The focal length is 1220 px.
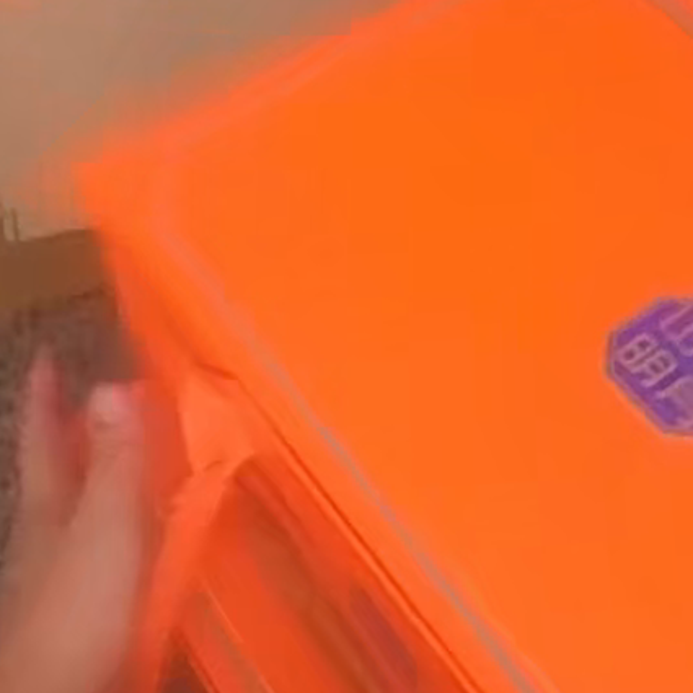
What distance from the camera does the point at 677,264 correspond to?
399 millimetres

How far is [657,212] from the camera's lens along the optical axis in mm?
412

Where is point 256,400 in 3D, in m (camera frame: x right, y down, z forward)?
(-0.027, 0.016, 0.370)

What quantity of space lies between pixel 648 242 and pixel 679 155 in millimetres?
35

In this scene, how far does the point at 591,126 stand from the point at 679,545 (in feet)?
0.52

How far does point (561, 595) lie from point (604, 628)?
1.4 cm

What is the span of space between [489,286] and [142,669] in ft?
0.66

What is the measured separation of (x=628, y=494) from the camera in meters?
0.35

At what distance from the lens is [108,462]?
1.549ft

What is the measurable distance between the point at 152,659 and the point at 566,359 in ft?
0.68

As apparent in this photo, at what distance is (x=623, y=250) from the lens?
0.41 meters

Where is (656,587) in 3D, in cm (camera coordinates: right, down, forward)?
(8.6, 6.7, 34.0)

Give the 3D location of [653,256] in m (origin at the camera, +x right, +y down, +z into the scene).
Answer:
(0.102, -0.030, 0.404)

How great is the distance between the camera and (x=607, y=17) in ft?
1.45

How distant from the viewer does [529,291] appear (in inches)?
15.74

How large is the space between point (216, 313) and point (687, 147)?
0.17m

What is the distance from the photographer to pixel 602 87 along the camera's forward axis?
1.429 feet

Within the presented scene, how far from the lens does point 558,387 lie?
0.37 m
